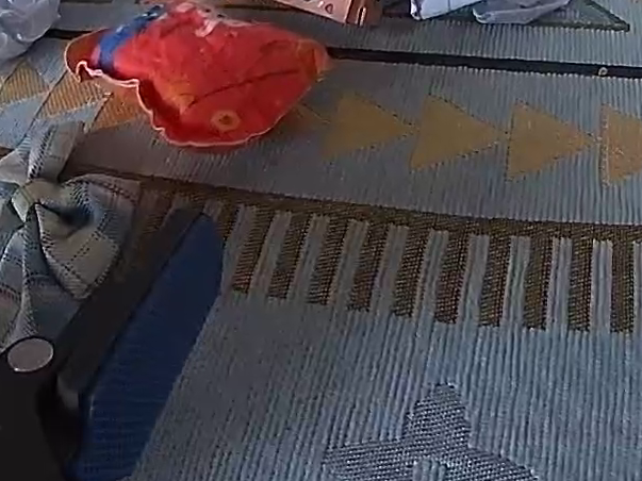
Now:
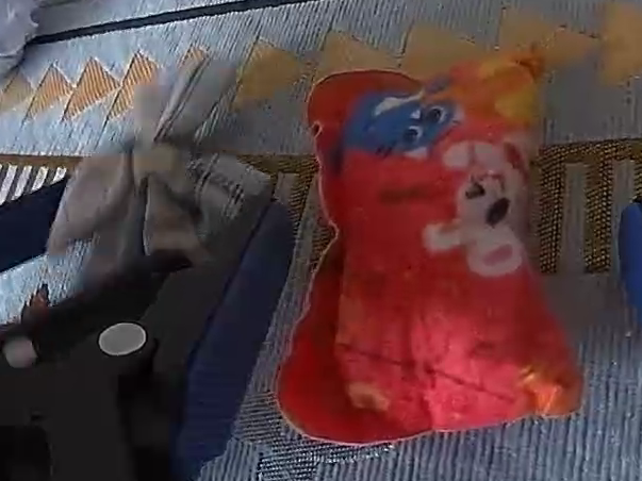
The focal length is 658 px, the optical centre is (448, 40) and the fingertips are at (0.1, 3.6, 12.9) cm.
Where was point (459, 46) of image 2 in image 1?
[564, 131]
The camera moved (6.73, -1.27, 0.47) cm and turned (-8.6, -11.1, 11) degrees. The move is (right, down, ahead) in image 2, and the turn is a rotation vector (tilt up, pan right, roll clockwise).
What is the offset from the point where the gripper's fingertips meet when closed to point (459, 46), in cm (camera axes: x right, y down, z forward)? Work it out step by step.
In image 1: (564, 131)
Lens distortion: small
With the camera's turn undone = (564, 131) rotated by (8.6, 11.1, -11) degrees = (707, -3)
Disparity in x = 707 - 459 = 248 px
Pixels from centre = 707 - 448 = 259 px
Depth = (focal length * move right - pixels from centre * move ahead) / disparity = (658 * 6.73 - 259 * 0.47) / 248 = (4428.34 - 121.73) / 248 = 4306.61 / 248 = 17.4 cm
Right of the camera = (x - centre x) * depth / focal length = (459 - 448) * 17.4 / 658 = 0.3 cm
Down from the camera = (y - centre y) * depth / focal length = (46 - 40) * 17.4 / 658 = 0.2 cm
Offset = (right, down, depth) - fingertips = (0.3, 0.2, 17.4) - (0.1, 3.6, 12.9) = (0.2, -3.4, 4.5) cm
Is that point where the fingertips would close? no
